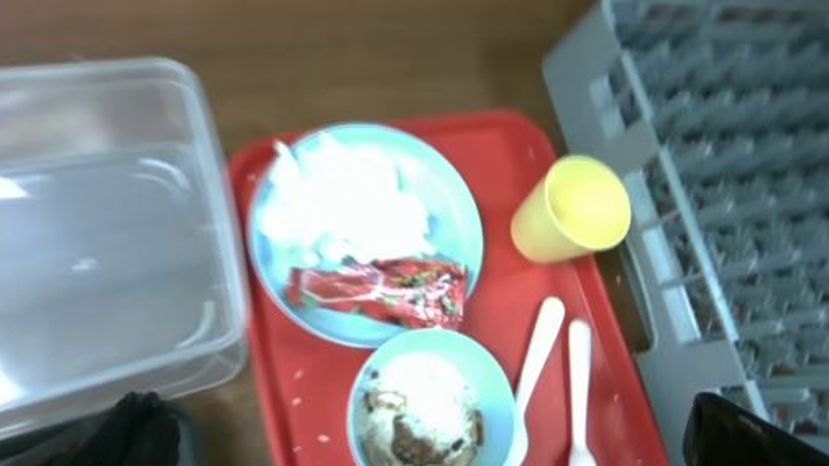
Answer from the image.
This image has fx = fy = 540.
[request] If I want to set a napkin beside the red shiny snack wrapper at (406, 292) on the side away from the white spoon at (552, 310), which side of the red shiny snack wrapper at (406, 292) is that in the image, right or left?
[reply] left
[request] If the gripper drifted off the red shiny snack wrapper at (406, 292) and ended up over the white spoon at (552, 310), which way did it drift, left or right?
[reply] right
